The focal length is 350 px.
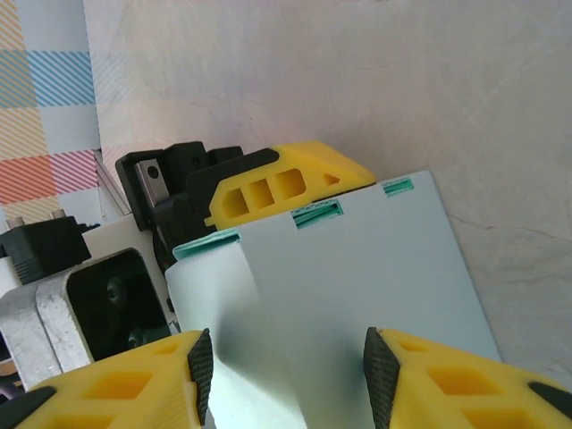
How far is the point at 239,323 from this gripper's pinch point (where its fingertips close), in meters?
0.01

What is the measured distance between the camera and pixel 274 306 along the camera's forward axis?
0.09 m

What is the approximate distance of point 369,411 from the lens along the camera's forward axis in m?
0.10

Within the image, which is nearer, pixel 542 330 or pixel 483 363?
pixel 483 363

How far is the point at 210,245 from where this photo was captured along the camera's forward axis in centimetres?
9.9

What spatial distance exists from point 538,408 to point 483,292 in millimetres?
96

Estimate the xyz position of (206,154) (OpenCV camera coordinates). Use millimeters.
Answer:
(-39, -32, 182)

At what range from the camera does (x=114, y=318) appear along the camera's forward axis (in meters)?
0.11

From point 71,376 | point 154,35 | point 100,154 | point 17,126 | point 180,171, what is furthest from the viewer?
point 100,154

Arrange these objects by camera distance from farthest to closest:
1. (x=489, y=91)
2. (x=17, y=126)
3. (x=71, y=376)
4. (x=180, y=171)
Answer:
1. (x=17, y=126)
2. (x=180, y=171)
3. (x=489, y=91)
4. (x=71, y=376)

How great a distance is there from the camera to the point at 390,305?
10.9 centimetres

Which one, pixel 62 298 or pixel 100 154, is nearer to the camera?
pixel 62 298

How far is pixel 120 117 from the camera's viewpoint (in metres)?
0.48

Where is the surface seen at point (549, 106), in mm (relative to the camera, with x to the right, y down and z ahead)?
(85, -35, 111)

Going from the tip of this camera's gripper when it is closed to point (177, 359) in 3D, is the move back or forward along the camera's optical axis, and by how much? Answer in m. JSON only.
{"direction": "back", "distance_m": 0.020}

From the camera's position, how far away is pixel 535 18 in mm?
108

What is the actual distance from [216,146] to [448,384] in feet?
0.82

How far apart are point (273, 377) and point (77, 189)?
740mm

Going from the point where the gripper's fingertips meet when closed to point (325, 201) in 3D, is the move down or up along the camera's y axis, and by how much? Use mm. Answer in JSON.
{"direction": "up", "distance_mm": 39}

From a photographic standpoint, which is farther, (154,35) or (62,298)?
(154,35)

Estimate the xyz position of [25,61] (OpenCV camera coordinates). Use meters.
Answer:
(-0.393, -0.237, 0.533)

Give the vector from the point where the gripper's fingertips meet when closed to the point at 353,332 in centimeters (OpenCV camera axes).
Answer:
(1.8, -0.2, 0.5)

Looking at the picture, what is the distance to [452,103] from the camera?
134 mm

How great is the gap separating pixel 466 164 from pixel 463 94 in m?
0.03

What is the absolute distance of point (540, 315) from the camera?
12.7 centimetres

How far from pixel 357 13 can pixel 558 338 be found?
15.2cm

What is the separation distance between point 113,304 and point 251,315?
49mm
